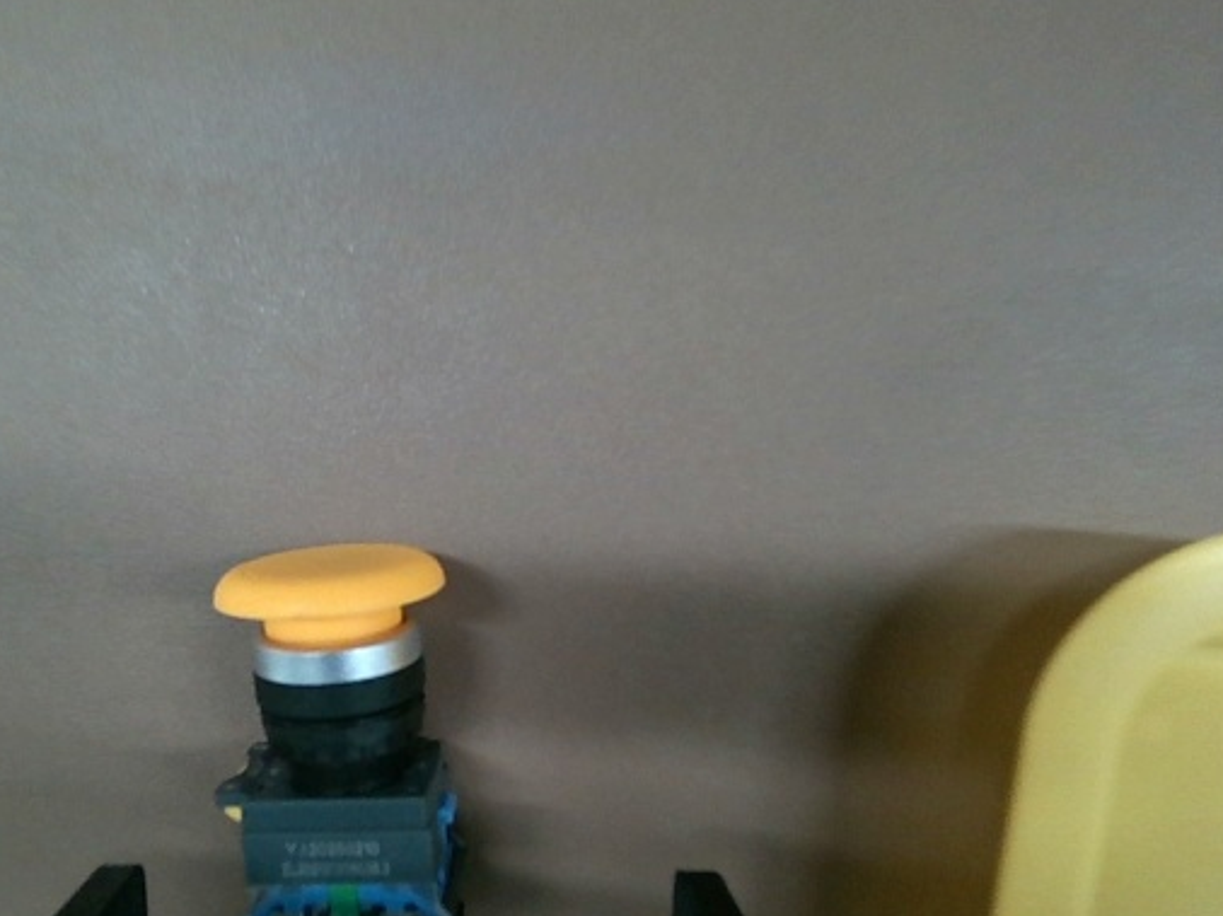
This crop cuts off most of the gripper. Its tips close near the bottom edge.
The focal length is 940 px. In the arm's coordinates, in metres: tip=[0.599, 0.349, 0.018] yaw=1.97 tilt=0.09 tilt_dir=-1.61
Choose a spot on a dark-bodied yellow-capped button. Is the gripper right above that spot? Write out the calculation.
Dark-bodied yellow-capped button: at (337, 772)
Spot straight below the gripper: (420, 897)
Offset right in the picture ≈ -0.012 m
Offset up in the picture ≈ 0.025 m
Picture right, in the arm's axes = (cos(yaw), sin(yaw)) = (cos(1.97), sin(1.97)) = (-0.389, 0.921)
Picture up, in the arm's axes = (-sin(yaw), cos(yaw)) = (-0.921, -0.389)
Move = offset right · picture right + offset up · picture up = -0.012 · (-0.389, 0.921) + 0.025 · (-0.921, -0.389) = (-0.018, -0.021) m
New position = tip + move = (0.599, 0.349) + (-0.018, -0.021) = (0.581, 0.328) m
Distance to move = √((-0.018)² + (-0.021)²) = 0.028 m
Lined up (within 0.02 m)? 0.028 ≥ 0.02, so no
